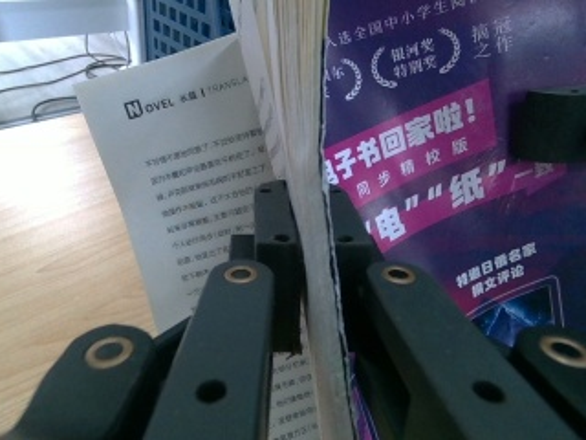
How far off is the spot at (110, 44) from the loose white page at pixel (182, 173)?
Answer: about 2456 mm
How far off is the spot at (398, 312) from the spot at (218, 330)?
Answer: about 29 mm
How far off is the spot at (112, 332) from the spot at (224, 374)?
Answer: about 22 mm
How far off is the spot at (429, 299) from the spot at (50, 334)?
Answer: about 241 mm
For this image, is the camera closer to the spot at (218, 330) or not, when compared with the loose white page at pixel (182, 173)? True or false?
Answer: true
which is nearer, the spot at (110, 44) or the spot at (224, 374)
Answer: the spot at (224, 374)
